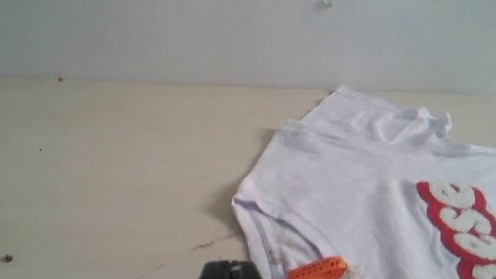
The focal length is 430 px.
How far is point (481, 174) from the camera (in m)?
0.498
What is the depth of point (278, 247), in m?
0.381
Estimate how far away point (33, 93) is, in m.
0.618
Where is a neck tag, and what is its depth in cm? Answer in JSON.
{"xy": [317, 271], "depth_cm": 34.0}
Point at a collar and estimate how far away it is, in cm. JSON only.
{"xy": [298, 225], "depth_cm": 40.6}
